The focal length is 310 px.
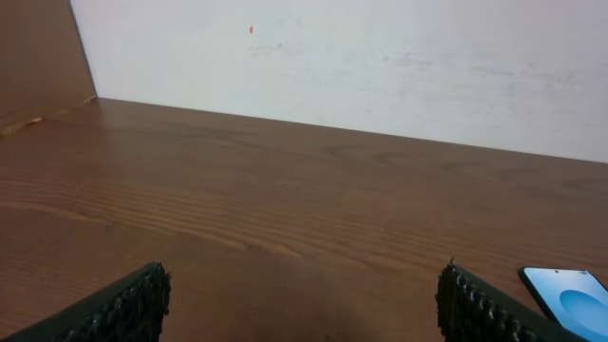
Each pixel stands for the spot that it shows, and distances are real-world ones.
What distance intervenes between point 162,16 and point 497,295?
2.159ft

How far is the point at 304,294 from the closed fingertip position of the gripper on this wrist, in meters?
0.20

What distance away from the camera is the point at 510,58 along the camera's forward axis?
20.09 inches

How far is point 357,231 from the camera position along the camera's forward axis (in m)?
0.36

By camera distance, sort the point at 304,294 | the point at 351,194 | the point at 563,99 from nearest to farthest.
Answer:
the point at 304,294 < the point at 351,194 < the point at 563,99

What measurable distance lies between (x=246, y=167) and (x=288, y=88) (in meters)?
0.21

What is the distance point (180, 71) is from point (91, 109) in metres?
0.19

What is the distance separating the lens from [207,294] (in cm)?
27.5

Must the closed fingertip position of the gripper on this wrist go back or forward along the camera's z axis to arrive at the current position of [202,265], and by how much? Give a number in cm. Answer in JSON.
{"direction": "forward", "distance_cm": 20.7}

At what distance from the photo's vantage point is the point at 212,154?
0.49 m

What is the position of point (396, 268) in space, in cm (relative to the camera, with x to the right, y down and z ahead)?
(9.3, 10.0, 31.8)

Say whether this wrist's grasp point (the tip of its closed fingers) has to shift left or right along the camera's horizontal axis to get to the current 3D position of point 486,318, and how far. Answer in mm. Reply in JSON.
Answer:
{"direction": "right", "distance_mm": 42}

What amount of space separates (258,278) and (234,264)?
31mm

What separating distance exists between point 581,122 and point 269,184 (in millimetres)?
565

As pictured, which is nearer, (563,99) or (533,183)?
(533,183)

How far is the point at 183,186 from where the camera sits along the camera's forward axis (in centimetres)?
41.2

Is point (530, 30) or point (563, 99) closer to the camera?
point (530, 30)

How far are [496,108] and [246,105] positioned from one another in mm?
470

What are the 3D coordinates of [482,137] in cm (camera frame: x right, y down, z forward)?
(33.4, -6.5, 58.4)

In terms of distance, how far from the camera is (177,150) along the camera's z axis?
0.49 m

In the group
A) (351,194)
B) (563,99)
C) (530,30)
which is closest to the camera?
(351,194)

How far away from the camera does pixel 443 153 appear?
0.56 metres

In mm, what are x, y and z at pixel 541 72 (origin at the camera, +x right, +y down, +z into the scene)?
(395, -166, 514)

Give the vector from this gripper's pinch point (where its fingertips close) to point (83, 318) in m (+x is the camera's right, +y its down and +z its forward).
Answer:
(-0.044, -0.004, -0.034)

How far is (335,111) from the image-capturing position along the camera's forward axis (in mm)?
602

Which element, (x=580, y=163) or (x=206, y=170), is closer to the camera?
(x=206, y=170)

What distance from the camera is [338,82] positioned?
572mm
